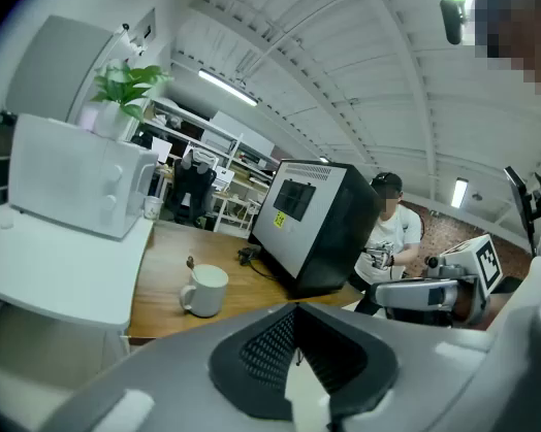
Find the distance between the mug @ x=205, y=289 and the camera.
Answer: I'd estimate 0.286 m.
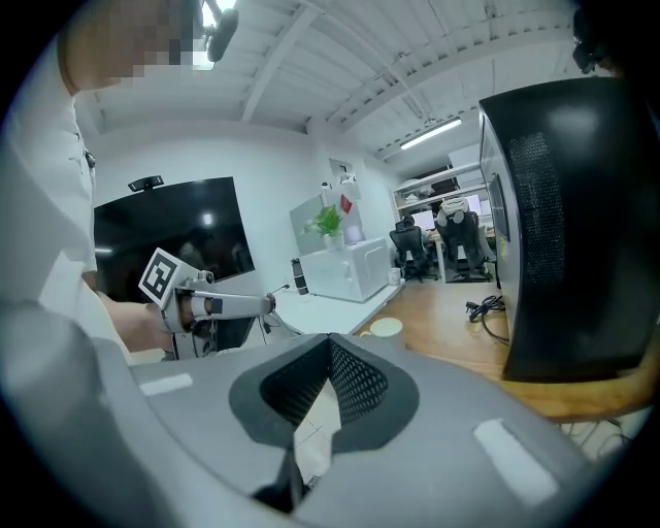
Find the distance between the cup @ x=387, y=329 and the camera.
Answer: I'd estimate 0.357 m.
